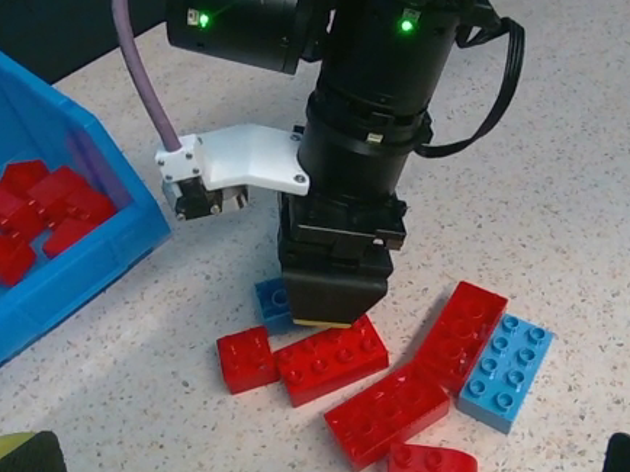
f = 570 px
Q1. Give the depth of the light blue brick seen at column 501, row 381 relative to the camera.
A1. 318 mm

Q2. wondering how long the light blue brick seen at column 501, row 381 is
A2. 66 mm

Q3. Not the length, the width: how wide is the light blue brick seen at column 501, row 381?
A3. 30 mm

